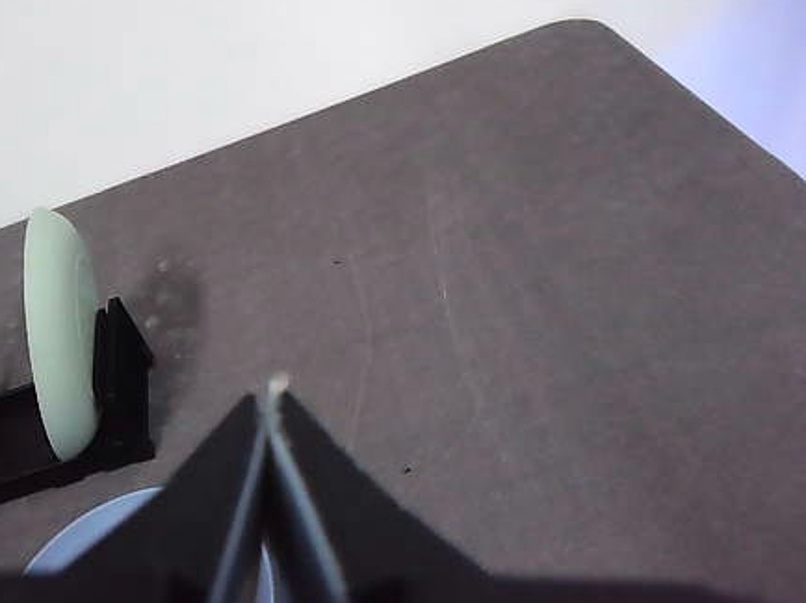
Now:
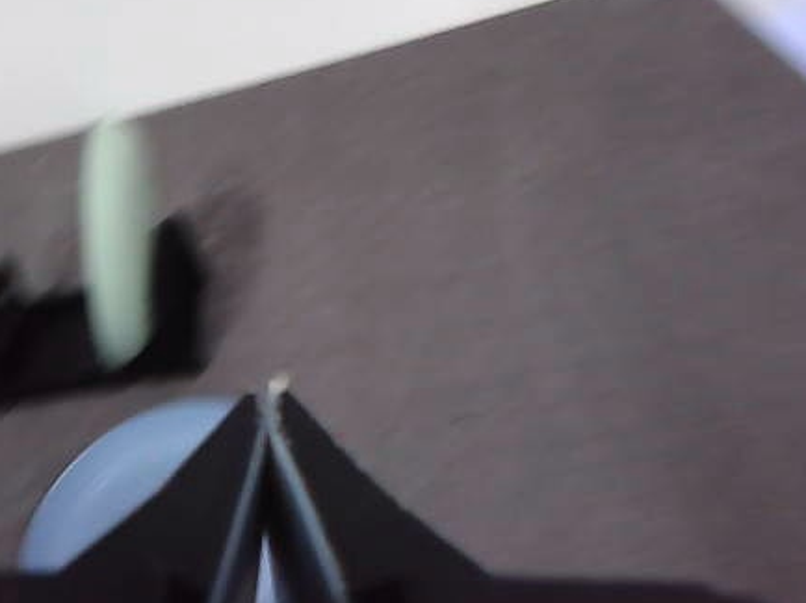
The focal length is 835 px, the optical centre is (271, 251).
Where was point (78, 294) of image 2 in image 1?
[27, 385]
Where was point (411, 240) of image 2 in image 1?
[349, 299]
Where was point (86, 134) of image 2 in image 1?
[23, 226]
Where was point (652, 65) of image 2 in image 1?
[557, 109]
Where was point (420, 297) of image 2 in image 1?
[362, 354]
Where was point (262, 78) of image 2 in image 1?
[193, 156]
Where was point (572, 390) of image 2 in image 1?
[515, 430]
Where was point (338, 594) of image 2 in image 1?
on the gripper
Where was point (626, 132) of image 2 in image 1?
[540, 175]
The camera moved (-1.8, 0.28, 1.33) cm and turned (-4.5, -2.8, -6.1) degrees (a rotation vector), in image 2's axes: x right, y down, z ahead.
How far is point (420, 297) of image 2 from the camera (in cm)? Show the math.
Match in image 1: (362, 354)
Lens distortion: small
With the camera's turn undone = (362, 354) rotated by (4.5, 2.8, 6.1) degrees = (395, 300)
Disparity in x = 395 - 420 = -25 px
Pixels from centre = 395 - 271 = 124 px
Depth = (focal length * move right - pixels from centre * move ahead) / disparity = (835 * (-1.8) - 124 * 1.33) / (-25) = (-1503 - 164.92) / (-25) = -1667.92 / (-25) = 66.7 cm
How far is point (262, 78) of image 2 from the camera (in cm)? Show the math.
Match in image 1: (193, 156)
Lens distortion: small
With the camera's turn undone = (193, 156) rotated by (4.5, 2.8, 6.1) degrees = (247, 84)
Disparity in x = 247 - 262 = -15 px
Pixels from centre = 247 - 271 = -24 px
Depth = (focal length * move right - pixels from centre * move ahead) / disparity = (835 * (-1.8) - (-24) * 1.33) / (-15) = (-1503 - (-31.92)) / (-15) = -1471.08 / (-15) = 98.1 cm
